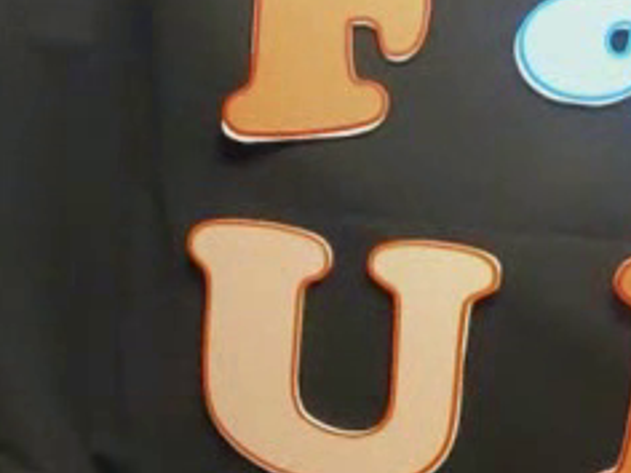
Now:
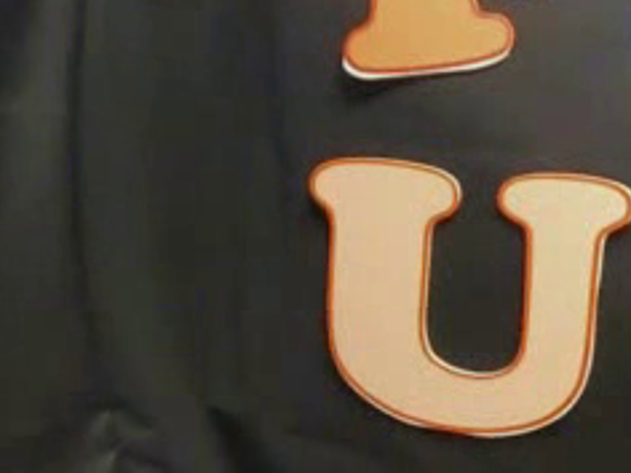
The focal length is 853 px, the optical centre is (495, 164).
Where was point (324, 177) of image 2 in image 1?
[201, 237]
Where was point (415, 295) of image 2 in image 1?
[287, 354]
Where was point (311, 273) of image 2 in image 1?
[187, 330]
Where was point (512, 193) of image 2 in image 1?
[381, 259]
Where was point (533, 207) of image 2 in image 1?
[401, 273]
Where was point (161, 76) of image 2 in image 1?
[48, 127]
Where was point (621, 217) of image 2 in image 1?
[488, 285]
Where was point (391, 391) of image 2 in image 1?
[265, 445]
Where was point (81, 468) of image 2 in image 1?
out of view
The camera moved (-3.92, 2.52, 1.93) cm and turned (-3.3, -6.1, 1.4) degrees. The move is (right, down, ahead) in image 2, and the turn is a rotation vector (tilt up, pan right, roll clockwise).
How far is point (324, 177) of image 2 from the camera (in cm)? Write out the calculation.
In image 1: (201, 237)
Lens distortion: too large to triangulate
Depth ≈ 86.7 cm
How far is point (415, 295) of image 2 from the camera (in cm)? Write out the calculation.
In image 1: (287, 354)
Lens distortion: too large to triangulate
Depth ≈ 85.3 cm
